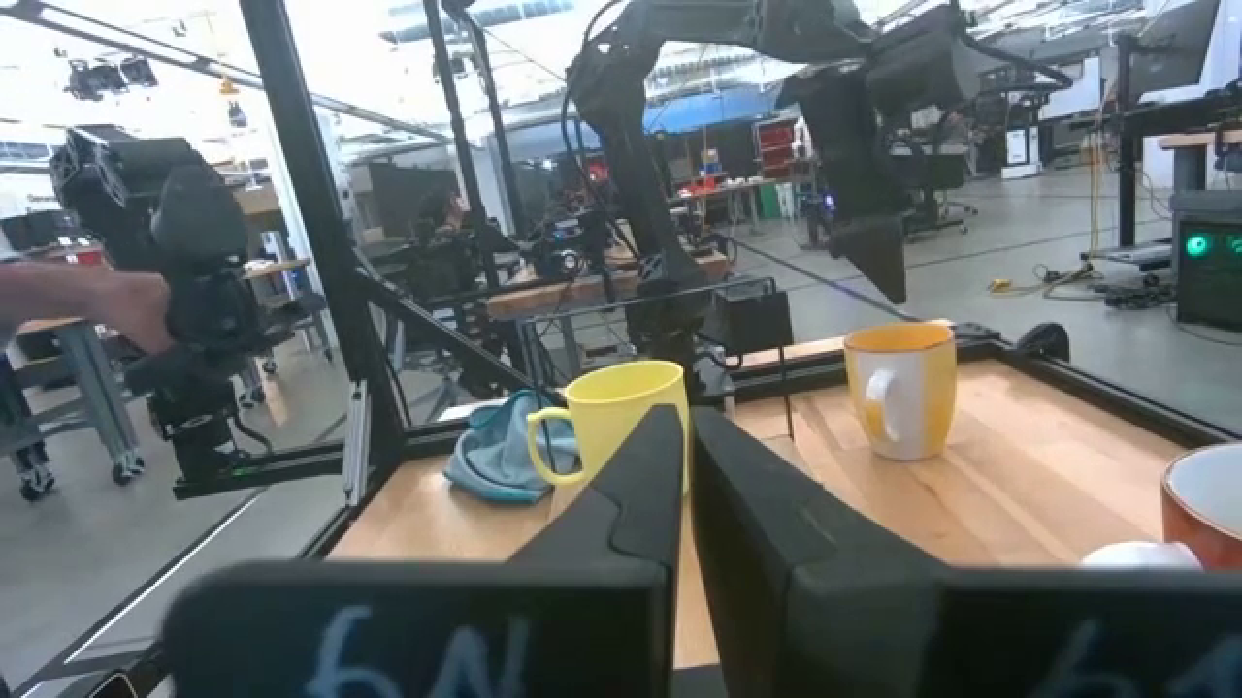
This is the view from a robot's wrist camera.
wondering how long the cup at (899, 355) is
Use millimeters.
122 millimeters
